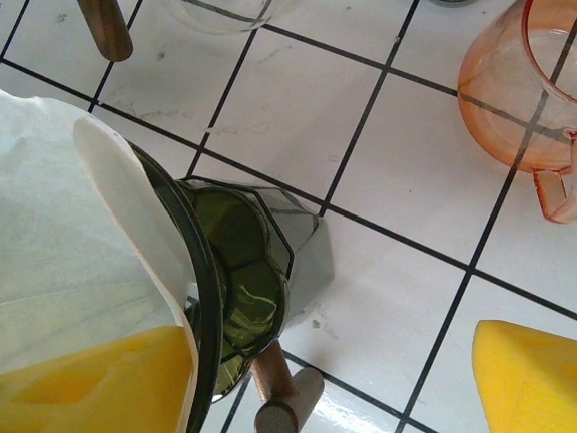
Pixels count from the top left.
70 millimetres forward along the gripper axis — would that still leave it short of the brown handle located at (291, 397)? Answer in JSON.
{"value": false}
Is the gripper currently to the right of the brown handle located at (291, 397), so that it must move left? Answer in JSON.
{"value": true}
